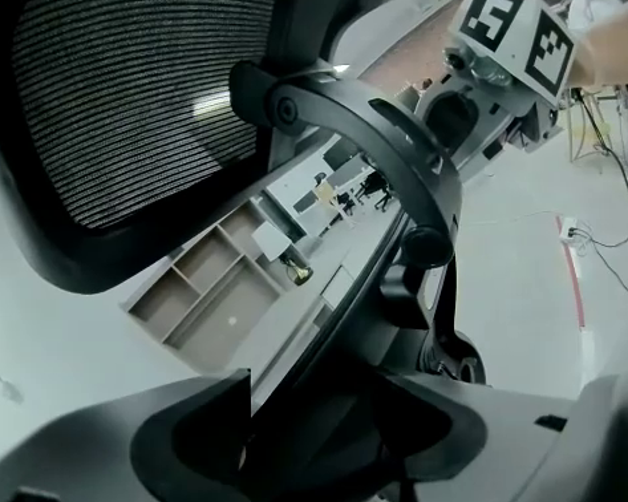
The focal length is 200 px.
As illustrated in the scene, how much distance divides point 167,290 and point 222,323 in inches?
13.46

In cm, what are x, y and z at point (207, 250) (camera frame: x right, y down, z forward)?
(-57.6, -1.3, 101.9)

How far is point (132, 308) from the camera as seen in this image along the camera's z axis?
731 millimetres

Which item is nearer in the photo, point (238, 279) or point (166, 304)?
point (166, 304)

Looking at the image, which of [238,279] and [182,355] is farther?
[238,279]

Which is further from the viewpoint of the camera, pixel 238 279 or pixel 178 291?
pixel 238 279

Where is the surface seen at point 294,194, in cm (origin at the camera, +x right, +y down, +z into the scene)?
(-46.2, -132.2, 463.1)

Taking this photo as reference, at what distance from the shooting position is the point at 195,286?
0.923 m

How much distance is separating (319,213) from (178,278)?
13.289 ft

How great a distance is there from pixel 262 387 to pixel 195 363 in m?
0.463

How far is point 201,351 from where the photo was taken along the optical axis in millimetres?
909

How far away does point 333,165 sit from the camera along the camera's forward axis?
3258mm

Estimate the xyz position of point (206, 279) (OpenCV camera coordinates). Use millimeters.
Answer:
(-574, 143, 985)

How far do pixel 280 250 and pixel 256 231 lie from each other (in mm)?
165

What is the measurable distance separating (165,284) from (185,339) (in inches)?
11.93

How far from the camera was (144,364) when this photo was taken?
0.739 meters

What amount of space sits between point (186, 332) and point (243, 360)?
1.154ft

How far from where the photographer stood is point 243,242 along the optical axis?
113.3cm

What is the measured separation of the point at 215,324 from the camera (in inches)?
39.00

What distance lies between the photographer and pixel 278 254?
1.055 m

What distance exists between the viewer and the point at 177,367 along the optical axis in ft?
2.638
